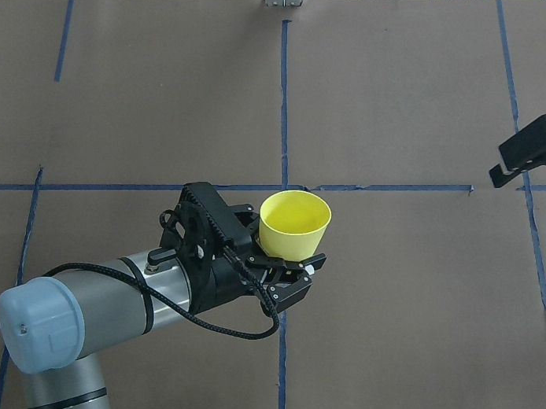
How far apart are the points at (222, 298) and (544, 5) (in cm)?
88.5
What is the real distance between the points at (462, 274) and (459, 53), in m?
0.42
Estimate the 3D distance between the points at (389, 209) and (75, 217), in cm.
50.2
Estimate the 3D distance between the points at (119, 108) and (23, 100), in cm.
16.9
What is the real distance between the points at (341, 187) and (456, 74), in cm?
31.2
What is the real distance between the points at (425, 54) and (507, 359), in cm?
55.2
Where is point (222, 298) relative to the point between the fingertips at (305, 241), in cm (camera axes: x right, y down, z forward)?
-8.5, 6.0, -10.2
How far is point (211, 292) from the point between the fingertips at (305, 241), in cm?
16.1
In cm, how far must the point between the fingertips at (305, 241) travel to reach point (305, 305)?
19.8
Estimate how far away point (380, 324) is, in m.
0.82
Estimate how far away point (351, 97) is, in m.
0.96
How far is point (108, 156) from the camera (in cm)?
91.5
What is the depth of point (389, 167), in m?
0.91
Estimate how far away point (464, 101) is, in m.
0.97
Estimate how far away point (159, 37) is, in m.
1.00
